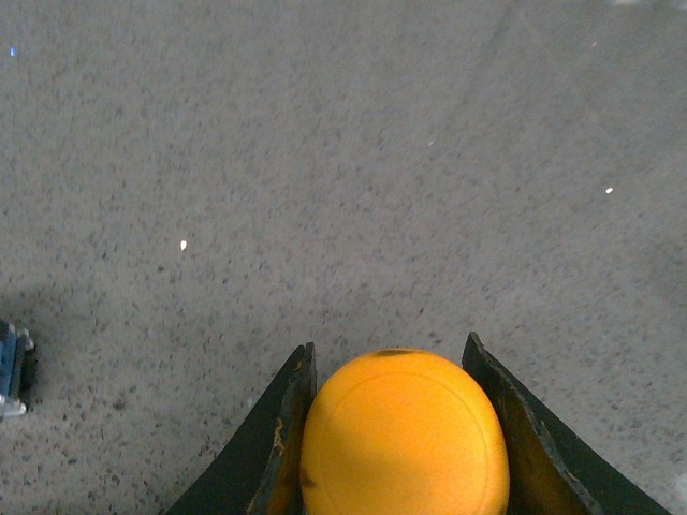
Where in the image do you see a yellow cap, and how far from the camera (in mm)? It may not be in the frame, in which case answer 'not visible'. (403,436), 75mm
